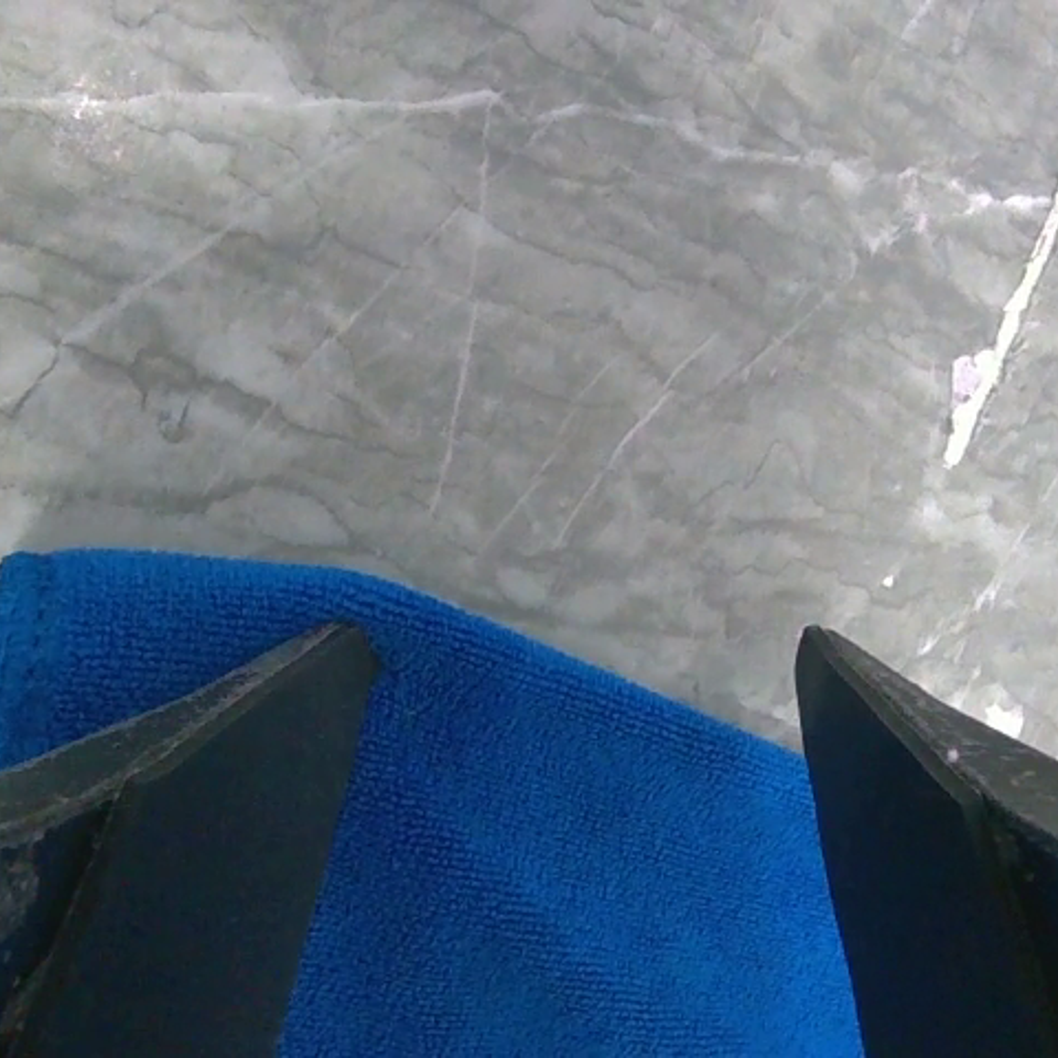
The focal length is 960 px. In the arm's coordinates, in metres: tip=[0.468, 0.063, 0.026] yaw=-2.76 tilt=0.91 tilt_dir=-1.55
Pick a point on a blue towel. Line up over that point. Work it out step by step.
Blue towel: at (571, 909)
Going straight down, the gripper lands at: (538, 631)
Offset right in the image: about 0.006 m
Offset up in the image: about -0.051 m
Image right, in the arm's axes = (cos(yaw), sin(yaw)) = (cos(-2.76), sin(-2.76)) = (-0.928, -0.372)
Image up, in the arm's axes = (-sin(yaw), cos(yaw)) = (0.372, -0.928)
Move = offset right * image right + offset up * image up = 0.006 * (-0.928, -0.372) + (-0.051) * (0.372, -0.928) = (-0.025, 0.045) m
Goal = tip + move = (0.468, 0.063) + (-0.025, 0.045) = (0.443, 0.108) m
Distance to move = sqrt((-0.025)^2 + 0.045^2) = 0.051 m
Lined up before the move (within 0.02 m)? 0.051 >= 0.02, so no
